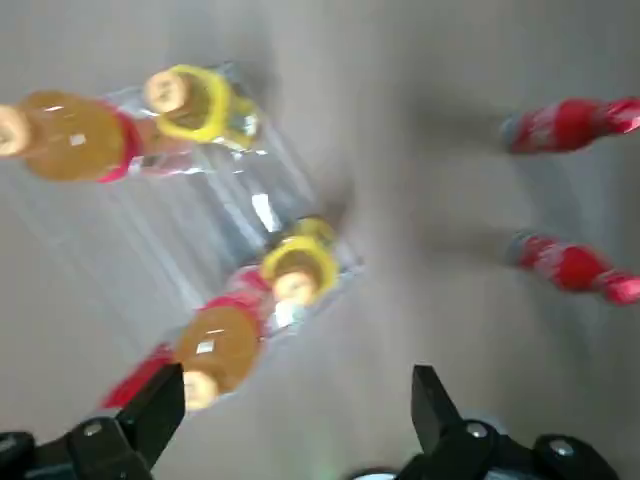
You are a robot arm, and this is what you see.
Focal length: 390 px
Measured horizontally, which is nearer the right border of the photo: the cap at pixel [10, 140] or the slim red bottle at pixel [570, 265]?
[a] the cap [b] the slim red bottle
b
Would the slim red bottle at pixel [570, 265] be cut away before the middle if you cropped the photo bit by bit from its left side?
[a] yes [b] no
b
